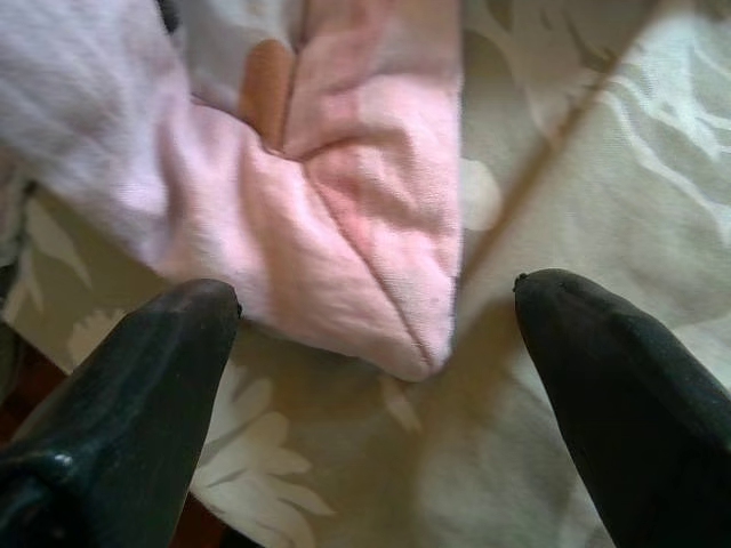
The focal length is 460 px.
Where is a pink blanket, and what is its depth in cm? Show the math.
Pixel: (265, 148)
Edge pixels: (50, 190), (457, 190)
Span in pixels = 457 - 50 = 407 px
True span ≈ 8.3 cm
Distance from the camera = focal length · true span / span in pixels = 460 · 8.3 / 407 = 9.4 cm
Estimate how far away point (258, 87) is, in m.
0.106
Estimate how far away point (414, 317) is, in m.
0.099
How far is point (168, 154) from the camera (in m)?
0.094
